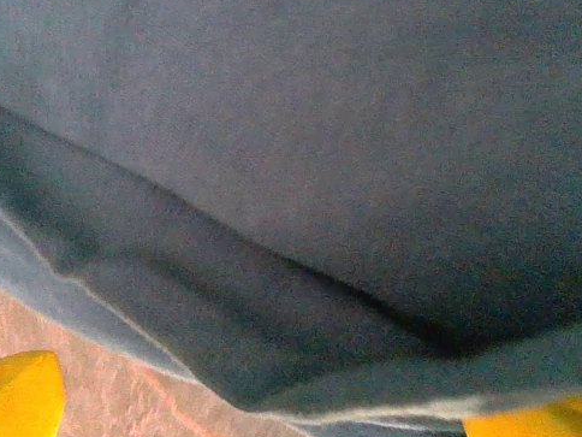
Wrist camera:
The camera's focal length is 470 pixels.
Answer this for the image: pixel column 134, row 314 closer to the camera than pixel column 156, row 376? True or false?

true

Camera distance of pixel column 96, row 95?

approximately 4.0 inches

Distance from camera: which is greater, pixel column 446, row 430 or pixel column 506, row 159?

pixel column 446, row 430

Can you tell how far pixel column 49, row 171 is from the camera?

approximately 4.6 inches

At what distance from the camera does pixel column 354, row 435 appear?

approximately 4.7 inches

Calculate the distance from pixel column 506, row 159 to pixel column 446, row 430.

approximately 2.4 inches

